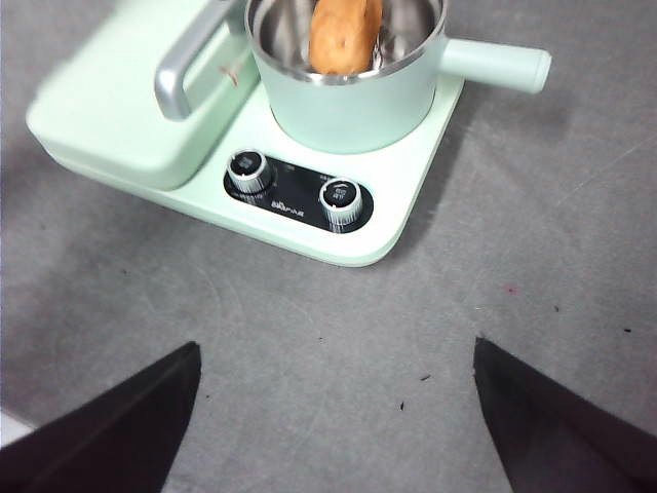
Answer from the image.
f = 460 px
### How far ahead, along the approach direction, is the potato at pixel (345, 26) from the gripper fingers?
29.4 cm.

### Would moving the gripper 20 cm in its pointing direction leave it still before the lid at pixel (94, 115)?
Yes.

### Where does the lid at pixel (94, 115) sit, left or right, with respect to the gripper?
Left.

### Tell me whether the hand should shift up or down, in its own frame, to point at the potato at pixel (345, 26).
Up.

